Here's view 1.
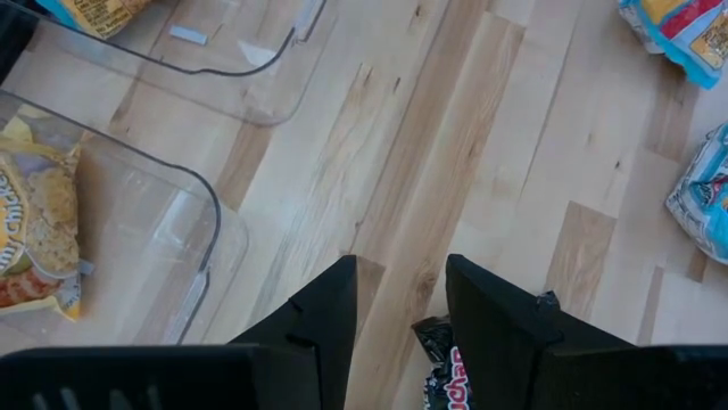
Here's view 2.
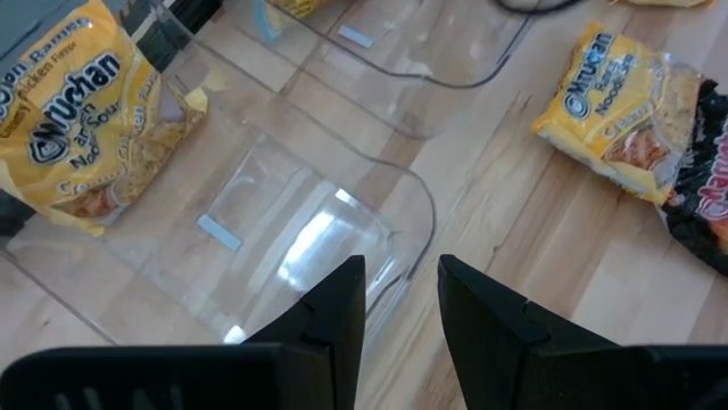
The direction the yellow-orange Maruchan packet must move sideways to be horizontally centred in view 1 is right.
